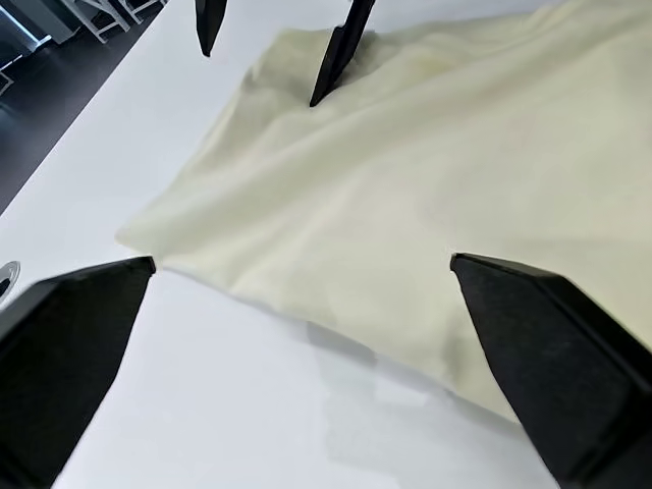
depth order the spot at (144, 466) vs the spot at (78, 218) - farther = The spot at (78, 218).
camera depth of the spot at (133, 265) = 88 millimetres.
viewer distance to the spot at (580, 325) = 53 millimetres.
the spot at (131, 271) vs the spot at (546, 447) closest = The spot at (546, 447).
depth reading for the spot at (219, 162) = 255 millimetres.
